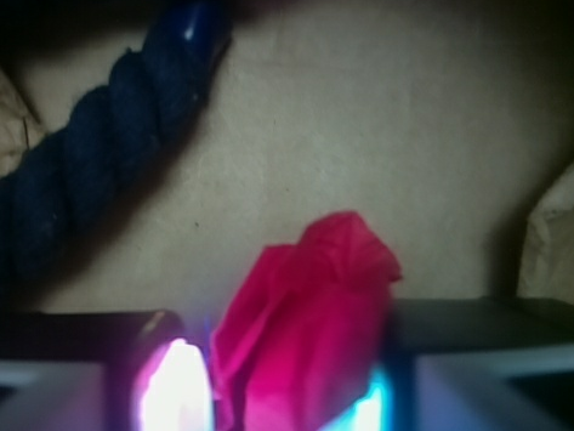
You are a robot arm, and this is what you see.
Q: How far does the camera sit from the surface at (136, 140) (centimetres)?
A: About 6.4 centimetres.
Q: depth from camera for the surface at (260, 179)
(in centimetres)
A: About 8.1 centimetres.
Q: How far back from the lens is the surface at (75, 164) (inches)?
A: About 2.4 inches.
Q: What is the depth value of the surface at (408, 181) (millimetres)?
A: About 84 millimetres.
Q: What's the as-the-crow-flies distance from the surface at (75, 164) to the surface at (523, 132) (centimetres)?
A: About 8.9 centimetres.
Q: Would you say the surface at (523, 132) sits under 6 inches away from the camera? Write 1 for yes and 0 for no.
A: 1
